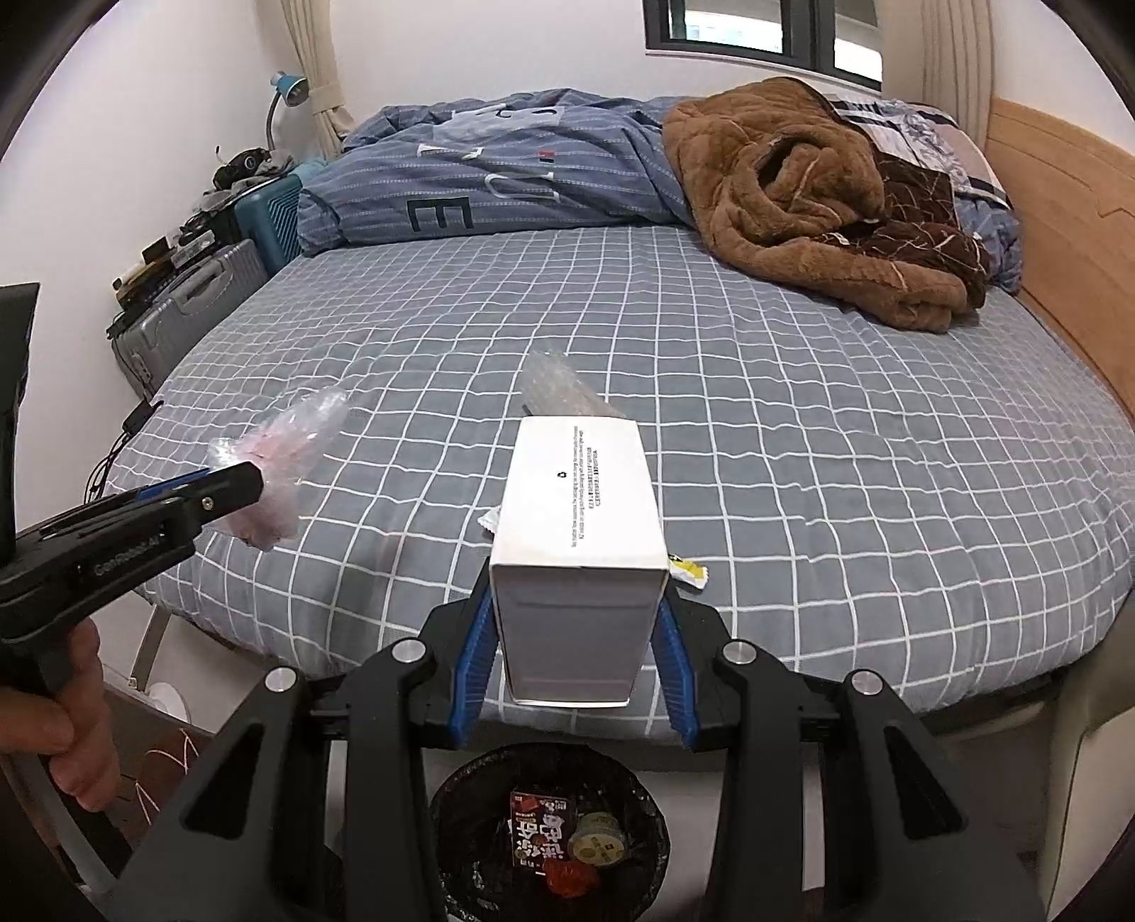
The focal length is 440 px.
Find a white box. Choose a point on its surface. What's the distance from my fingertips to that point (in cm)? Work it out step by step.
Where the fingertips would meet: at (582, 582), depth ≈ 12.9 cm
White box: at (577, 564), depth ≈ 9.2 cm
Ahead = object depth - fingertip depth = 9.2 - 12.9 = -3.7 cm
Right of the fingertips ≈ -0.1 cm
Down from the fingertips ≈ -1.4 cm
Distance = √(ahead² + right² + down²) = √((-3.7)² + (-0.1)² + (-1.4)²) = 4.0 cm
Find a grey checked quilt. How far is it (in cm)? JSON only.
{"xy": [916, 507], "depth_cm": 31.6}
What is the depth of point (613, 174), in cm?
75.9
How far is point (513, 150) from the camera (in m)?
0.770
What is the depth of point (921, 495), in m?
0.324
